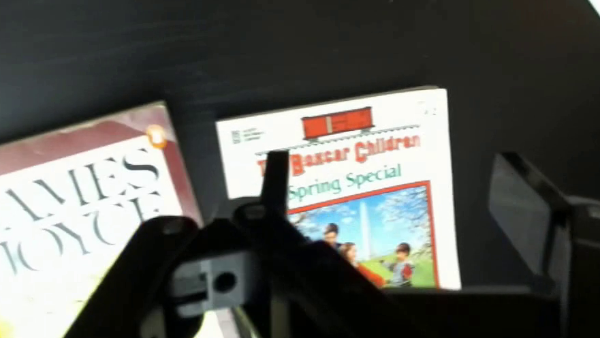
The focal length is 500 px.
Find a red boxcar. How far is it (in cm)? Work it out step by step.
Location: (344, 121)
Edges: (303, 129), (372, 118)
Apparent span = sqrt((372 - 303)**2 + (129 - 118)**2) = 70 px
Actual span ~ 4.2 cm
Depth = focal length * actual span / apparent span = 500 * 4.2 / 70 = 30.0 cm
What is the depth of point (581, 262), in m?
0.095
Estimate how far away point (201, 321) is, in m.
0.118
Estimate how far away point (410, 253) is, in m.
0.311
